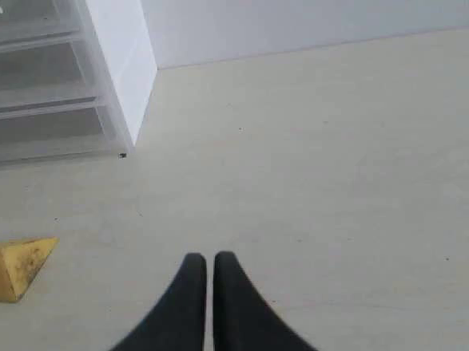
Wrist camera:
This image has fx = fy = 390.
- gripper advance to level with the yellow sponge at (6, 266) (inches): 6.6
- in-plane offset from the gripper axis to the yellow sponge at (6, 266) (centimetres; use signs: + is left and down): 15.8, 10.4
